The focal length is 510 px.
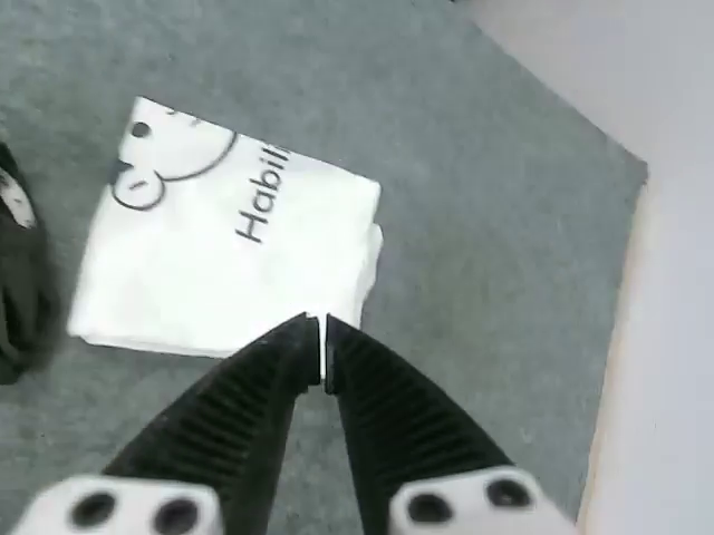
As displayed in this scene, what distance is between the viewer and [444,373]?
1.290 feet

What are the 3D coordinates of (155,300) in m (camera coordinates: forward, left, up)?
(0.281, 0.108, -0.021)

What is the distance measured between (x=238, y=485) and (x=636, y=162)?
0.556 meters

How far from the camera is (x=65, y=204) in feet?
0.936

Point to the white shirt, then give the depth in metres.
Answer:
[223,256], 0.303 metres

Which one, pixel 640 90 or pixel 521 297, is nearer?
pixel 521 297

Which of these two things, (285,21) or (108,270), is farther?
(285,21)

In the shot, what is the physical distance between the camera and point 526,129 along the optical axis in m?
0.455

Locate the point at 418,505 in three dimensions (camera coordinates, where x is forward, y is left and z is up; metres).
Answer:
(0.075, -0.010, -0.036)

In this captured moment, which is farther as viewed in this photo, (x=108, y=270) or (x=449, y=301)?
(x=449, y=301)

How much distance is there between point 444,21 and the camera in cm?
42.3

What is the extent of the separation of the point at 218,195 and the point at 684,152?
0.441m

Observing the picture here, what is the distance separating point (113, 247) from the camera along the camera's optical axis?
28.1 centimetres

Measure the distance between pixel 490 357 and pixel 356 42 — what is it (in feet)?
0.880

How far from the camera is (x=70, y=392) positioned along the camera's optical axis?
28.0 centimetres

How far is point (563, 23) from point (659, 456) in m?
0.417

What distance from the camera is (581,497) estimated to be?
0.447m

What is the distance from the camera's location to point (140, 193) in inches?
11.40
